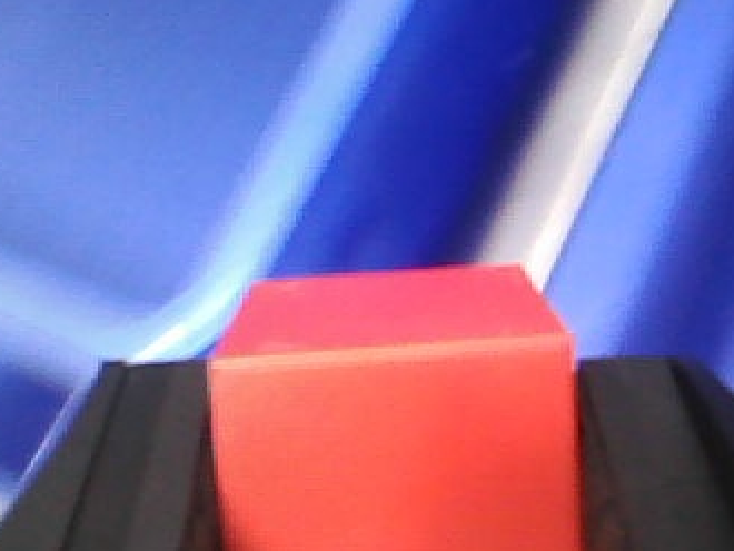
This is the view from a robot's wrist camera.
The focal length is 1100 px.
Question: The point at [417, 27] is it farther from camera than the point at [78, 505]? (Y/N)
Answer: Y.

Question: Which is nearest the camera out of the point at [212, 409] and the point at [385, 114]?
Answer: point at [212, 409]

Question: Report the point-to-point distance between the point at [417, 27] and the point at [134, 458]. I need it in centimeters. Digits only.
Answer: 20.7

